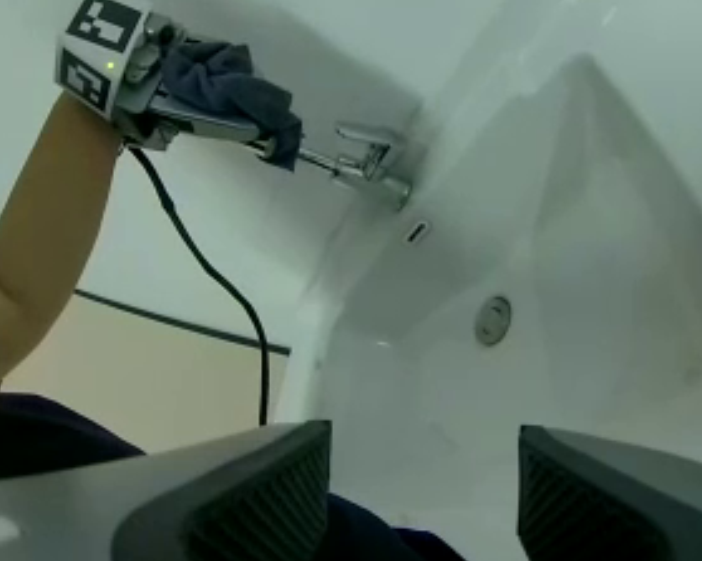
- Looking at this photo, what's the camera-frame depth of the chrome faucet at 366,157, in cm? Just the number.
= 49.2
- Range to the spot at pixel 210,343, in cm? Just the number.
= 115.3
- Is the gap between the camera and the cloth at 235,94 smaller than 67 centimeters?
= yes
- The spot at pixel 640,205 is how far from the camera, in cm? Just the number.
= 27.1
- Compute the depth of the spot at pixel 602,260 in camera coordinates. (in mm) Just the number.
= 313
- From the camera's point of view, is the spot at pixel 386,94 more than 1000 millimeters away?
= no
